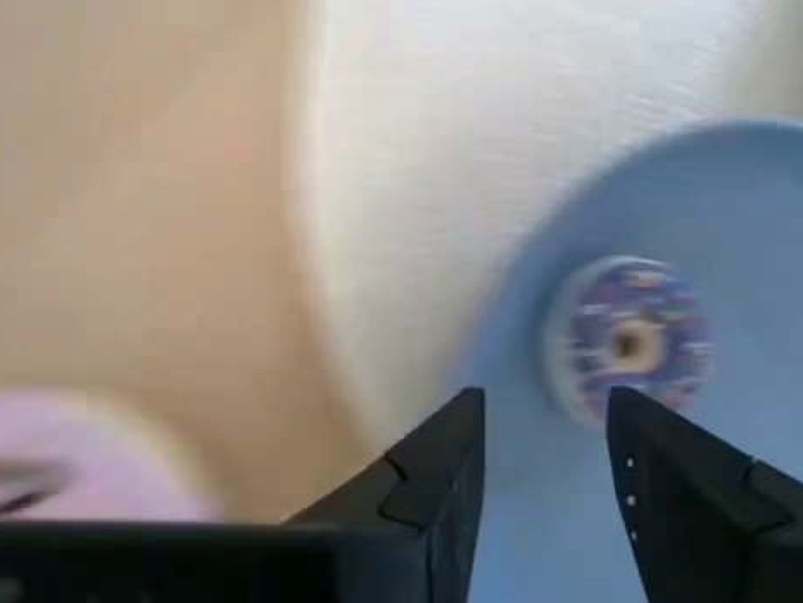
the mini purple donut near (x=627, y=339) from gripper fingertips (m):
0.063
